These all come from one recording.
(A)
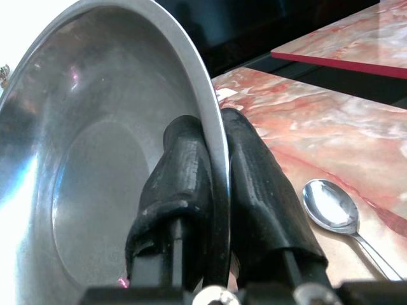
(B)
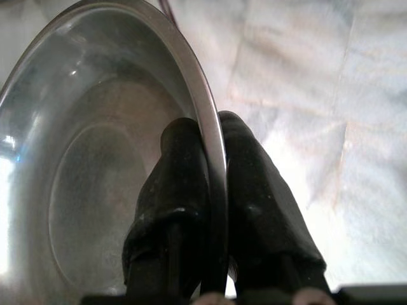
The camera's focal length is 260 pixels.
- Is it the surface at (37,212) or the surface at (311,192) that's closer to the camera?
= surface at (37,212)
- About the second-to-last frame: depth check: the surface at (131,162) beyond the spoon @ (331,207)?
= no
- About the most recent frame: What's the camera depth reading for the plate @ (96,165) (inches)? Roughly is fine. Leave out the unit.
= 6
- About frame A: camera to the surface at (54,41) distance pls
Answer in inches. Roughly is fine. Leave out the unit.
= 6
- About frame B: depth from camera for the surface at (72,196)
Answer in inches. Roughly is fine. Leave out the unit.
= 6
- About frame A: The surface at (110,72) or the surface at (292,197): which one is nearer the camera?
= surface at (292,197)
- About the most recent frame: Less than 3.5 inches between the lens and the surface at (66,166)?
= no
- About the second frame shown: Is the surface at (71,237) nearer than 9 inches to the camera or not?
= yes
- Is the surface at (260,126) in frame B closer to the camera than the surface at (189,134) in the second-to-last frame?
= no
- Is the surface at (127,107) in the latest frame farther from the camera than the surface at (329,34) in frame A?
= no
